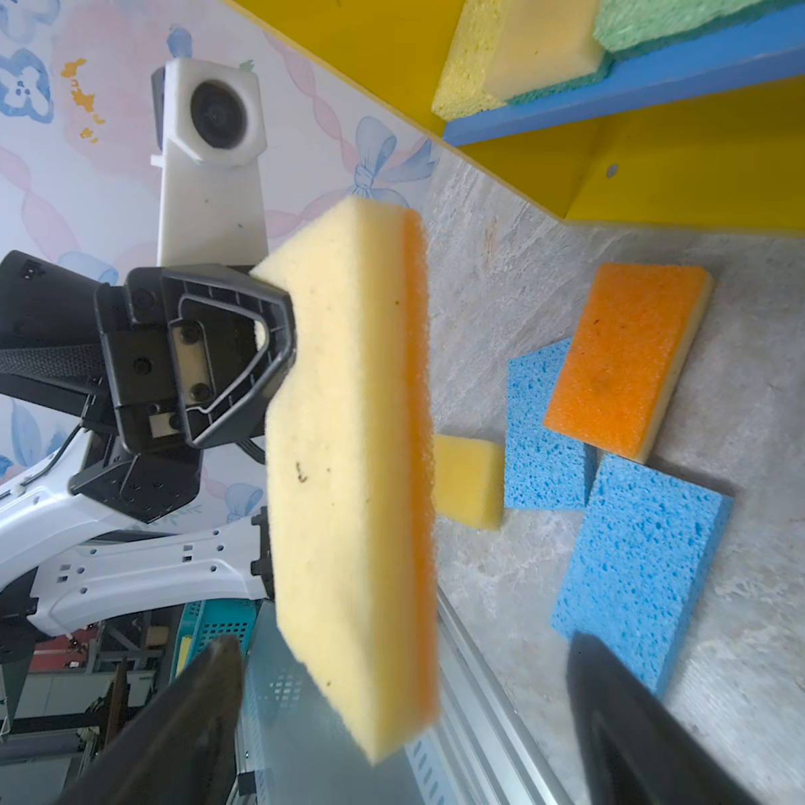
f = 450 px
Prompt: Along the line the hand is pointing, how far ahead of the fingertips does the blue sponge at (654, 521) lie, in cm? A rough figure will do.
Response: 14 cm

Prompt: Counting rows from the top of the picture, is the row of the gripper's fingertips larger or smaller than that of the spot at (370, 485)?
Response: larger

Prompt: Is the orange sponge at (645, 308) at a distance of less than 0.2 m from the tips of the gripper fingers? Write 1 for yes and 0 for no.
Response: 0

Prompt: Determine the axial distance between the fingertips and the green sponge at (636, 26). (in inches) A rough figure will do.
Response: 6 in

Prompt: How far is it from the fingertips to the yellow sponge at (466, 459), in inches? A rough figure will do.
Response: 12 in

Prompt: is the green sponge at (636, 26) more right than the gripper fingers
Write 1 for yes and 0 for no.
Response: 1

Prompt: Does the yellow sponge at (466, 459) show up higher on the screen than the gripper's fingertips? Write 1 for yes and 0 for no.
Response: 1

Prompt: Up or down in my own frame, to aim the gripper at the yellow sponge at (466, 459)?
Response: down

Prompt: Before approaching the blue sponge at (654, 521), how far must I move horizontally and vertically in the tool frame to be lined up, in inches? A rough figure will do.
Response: right: 6 in; down: 4 in

